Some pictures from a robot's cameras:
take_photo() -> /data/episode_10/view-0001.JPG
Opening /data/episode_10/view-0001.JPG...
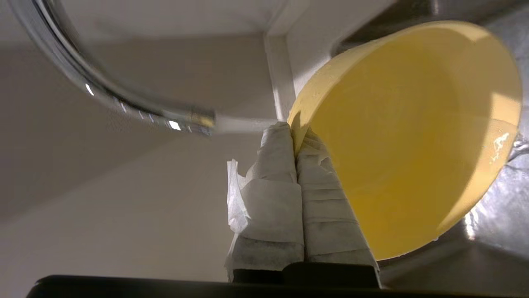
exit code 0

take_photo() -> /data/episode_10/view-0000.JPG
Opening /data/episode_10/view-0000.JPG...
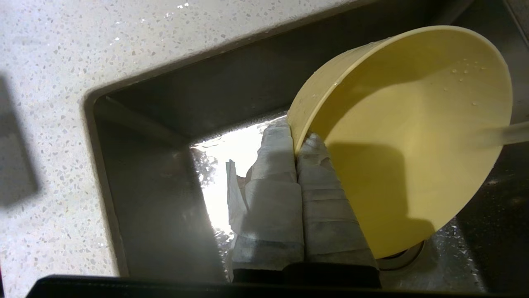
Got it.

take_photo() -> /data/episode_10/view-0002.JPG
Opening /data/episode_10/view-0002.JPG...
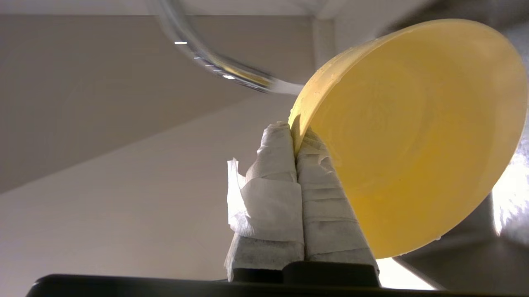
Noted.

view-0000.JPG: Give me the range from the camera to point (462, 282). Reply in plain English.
I'd estimate 39.2 cm.

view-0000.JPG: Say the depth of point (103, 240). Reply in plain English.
Its depth is about 22.3 cm.

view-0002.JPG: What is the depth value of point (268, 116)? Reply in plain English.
It's roughly 62.2 cm from the lens.

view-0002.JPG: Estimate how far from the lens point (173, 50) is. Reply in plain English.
Around 57.2 cm.

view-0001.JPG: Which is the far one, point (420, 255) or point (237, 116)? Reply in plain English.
Point (237, 116) is further away.

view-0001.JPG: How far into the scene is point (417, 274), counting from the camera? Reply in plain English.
It's 43.8 cm away.

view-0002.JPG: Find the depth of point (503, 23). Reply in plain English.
Roughly 40.8 cm from the viewpoint.

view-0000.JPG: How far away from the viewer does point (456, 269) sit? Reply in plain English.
About 39.5 cm from the camera.

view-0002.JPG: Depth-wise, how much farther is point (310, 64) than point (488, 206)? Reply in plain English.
About 18.8 cm further away.

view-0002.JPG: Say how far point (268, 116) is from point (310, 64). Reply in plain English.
Estimated: 18.3 cm.

